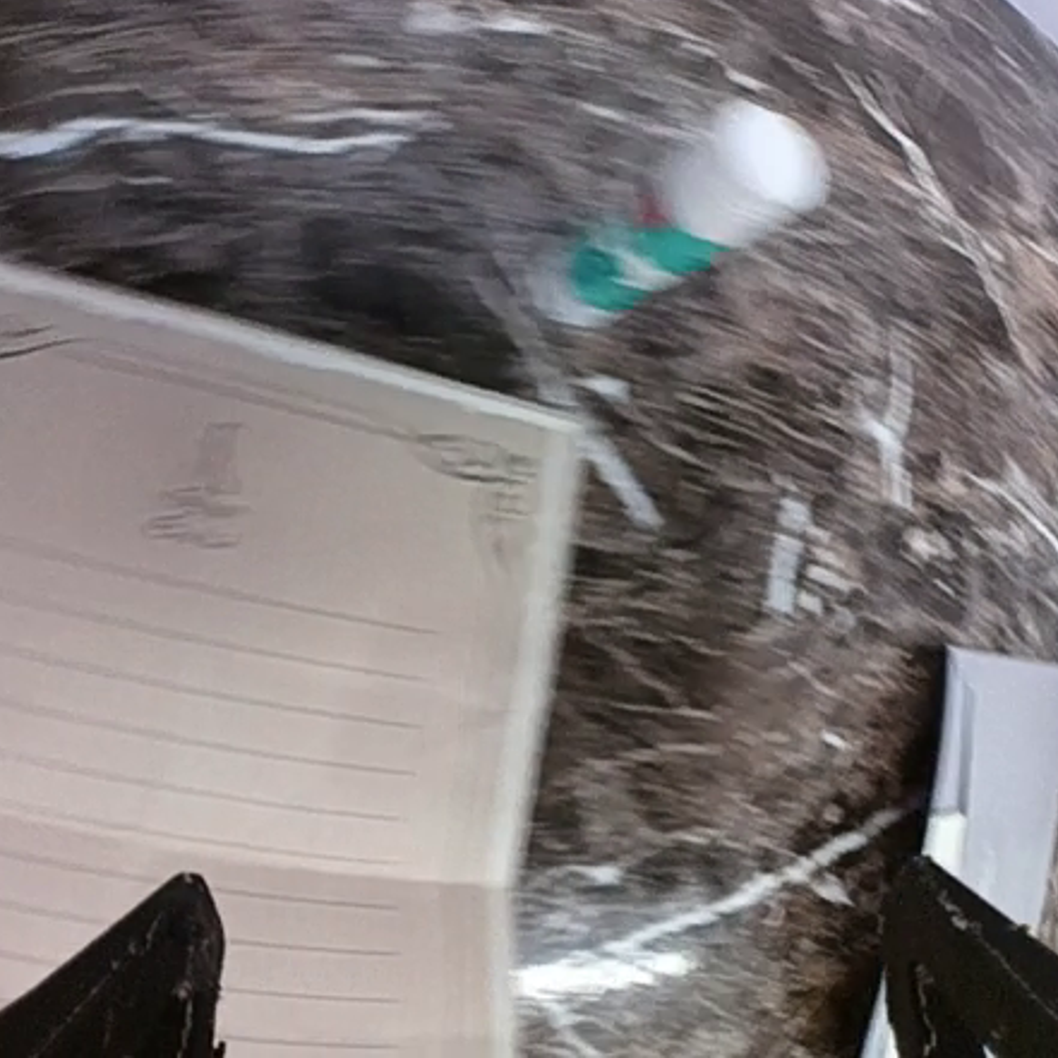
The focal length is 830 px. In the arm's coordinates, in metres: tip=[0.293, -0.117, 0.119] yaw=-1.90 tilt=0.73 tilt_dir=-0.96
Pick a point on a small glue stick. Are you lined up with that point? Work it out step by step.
Small glue stick: at (756, 171)
Where the gripper would land if lowered vertically: (347, 773)
Gap right in the image: about 0.059 m
Gap up in the image: about 0.124 m
Image right, in the arm's axes = (cos(yaw), sin(yaw)) = (cos(-1.90), sin(-1.90)) = (-0.323, -0.946)
Image up, in the arm's axes = (-sin(yaw), cos(yaw)) = (0.946, -0.323)
Move = gap right * image right + gap up * image up = 0.059 * (-0.323, -0.946) + 0.124 * (0.946, -0.323) = (0.098, -0.096) m
New position = tip + move = (0.293, -0.117) + (0.098, -0.096) = (0.391, -0.213) m
Length of the move = sqrt(0.098^2 + (-0.096)^2) = 0.137 m
Lined up (within 0.02 m)? 0.137 >= 0.02, so no
